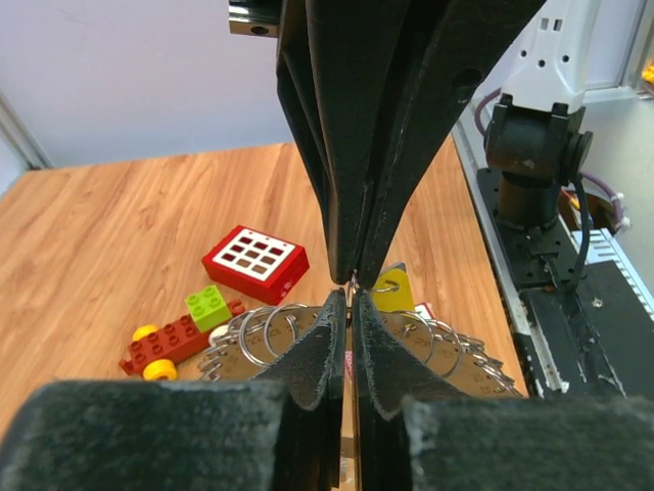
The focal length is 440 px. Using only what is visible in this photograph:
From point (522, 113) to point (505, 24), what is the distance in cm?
33.1

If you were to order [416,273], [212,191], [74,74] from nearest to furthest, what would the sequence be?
1. [416,273]
2. [212,191]
3. [74,74]

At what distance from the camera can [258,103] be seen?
745 mm

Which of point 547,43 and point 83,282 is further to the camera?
point 83,282

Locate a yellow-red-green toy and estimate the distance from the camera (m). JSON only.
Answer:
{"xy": [181, 336], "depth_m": 0.419}

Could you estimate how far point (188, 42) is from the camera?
683 mm

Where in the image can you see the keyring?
(255,336)

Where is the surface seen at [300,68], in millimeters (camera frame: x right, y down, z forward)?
(-8, -54, 136)

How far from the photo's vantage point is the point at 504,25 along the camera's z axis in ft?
0.307

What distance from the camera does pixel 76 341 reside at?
18.74 inches

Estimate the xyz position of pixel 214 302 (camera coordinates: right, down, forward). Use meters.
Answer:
(-0.104, 0.053, 0.416)

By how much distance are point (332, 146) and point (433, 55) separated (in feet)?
0.109

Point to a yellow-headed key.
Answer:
(393, 288)

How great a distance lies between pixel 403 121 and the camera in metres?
0.114

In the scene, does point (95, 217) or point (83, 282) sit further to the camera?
point (95, 217)

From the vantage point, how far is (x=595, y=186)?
0.508 metres

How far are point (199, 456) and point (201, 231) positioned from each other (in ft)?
1.858

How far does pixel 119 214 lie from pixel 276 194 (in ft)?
0.740

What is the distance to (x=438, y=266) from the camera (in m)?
0.465

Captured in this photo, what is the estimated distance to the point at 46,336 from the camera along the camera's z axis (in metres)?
0.488
